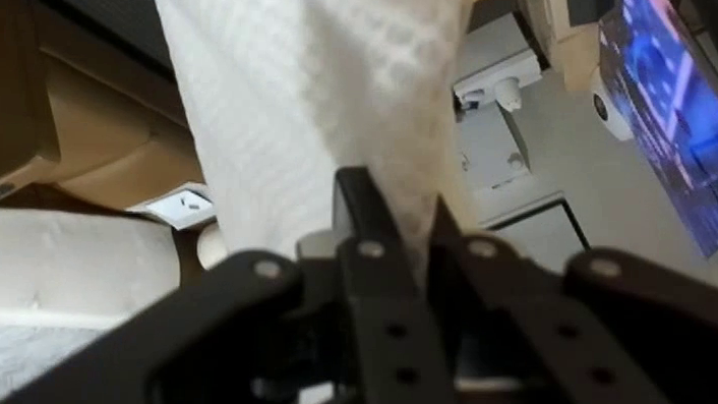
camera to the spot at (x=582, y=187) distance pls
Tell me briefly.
That's 379 centimetres.
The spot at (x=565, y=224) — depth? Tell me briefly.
Roughly 381 centimetres from the viewpoint.
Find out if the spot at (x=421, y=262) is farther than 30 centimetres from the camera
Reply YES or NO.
NO
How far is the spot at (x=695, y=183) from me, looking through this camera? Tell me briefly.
Maybe 255 centimetres.
